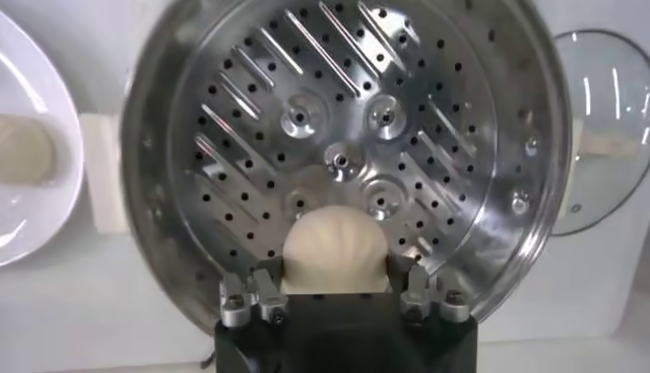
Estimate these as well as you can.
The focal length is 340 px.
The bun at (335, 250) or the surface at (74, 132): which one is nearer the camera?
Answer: The bun at (335, 250).
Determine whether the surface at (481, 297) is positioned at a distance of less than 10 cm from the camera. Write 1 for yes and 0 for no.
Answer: 0
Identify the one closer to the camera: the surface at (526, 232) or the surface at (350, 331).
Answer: The surface at (350, 331).
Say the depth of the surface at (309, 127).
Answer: Approx. 27.7 cm.
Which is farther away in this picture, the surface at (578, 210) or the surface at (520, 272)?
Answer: The surface at (578, 210).
